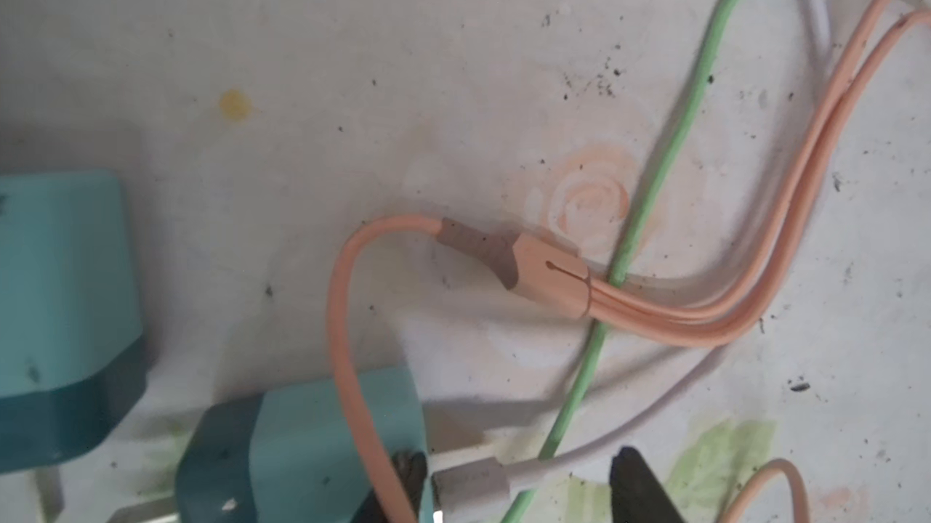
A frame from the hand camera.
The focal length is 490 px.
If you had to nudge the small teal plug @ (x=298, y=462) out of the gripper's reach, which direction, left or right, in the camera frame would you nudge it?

left

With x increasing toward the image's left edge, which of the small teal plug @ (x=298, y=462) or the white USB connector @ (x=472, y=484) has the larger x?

the small teal plug

